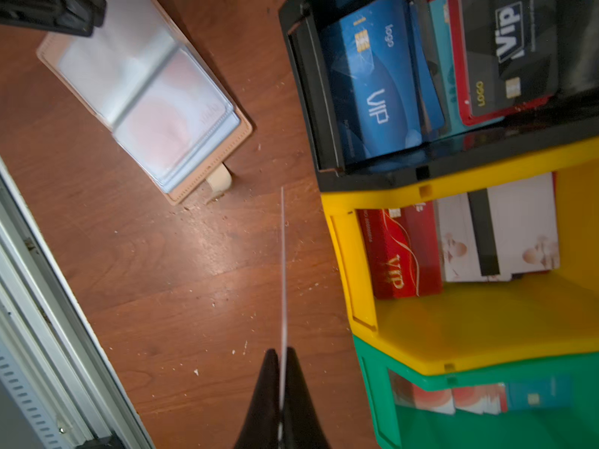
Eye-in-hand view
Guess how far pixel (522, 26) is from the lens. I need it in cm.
Estimated at 17.1cm.
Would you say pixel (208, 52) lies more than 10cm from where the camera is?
yes
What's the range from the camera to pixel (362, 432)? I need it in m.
That's 0.299m.
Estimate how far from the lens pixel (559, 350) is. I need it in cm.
Roughly 16.8cm.
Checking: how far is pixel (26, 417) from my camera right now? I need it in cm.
Close to 32.7cm.
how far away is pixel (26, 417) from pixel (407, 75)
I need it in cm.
It comes to 59.1cm.
